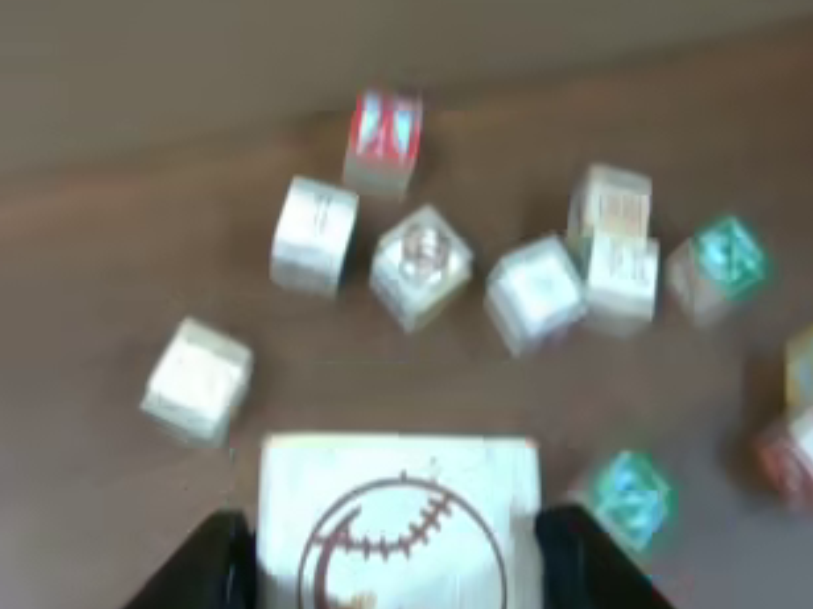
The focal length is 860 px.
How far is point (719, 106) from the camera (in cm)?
45.4
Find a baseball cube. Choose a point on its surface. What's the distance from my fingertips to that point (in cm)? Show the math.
Where the fingertips would meet: pixel (391, 553), depth ≈ 9.5 cm
Baseball cube: pixel (320, 209), depth ≈ 36.4 cm
Ahead = object depth - fingertip depth = 36.4 - 9.5 = 26.9 cm
Right of the fingertips ≈ -3.2 cm
Down from the fingertips ≈ -5.1 cm
Straight-line distance = √(ahead² + right² + down²) = √(26.9² + (-3.2)² + (-5.1)²) = 27.6 cm
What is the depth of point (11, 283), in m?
0.365
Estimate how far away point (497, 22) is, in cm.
39.0
